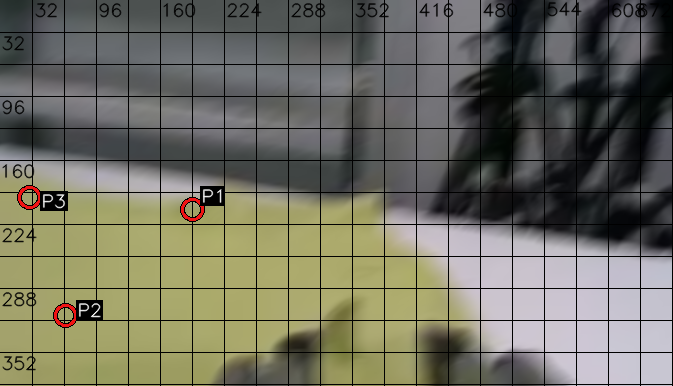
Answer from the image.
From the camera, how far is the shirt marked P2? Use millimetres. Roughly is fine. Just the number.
322
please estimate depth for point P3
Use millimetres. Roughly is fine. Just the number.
470
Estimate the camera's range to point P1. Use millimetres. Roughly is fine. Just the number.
472
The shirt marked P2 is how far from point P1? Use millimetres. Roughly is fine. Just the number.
164
